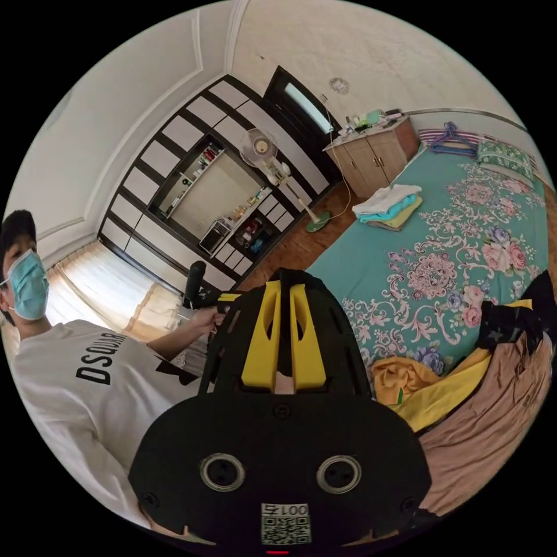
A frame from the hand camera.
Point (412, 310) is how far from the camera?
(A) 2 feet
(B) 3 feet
(A)
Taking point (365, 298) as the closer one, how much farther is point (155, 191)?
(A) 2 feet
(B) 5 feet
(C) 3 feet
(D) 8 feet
(B)
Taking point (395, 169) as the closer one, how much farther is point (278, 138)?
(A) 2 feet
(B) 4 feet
(B)
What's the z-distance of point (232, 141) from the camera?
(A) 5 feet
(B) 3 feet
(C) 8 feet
(C)
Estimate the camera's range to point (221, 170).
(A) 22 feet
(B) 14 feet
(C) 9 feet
(C)
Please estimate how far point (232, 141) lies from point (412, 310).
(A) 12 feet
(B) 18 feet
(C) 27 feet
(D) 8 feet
(A)
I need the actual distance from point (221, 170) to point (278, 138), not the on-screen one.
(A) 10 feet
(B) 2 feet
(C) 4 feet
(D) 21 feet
(C)
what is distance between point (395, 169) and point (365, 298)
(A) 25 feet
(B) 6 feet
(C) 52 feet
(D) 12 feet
(B)
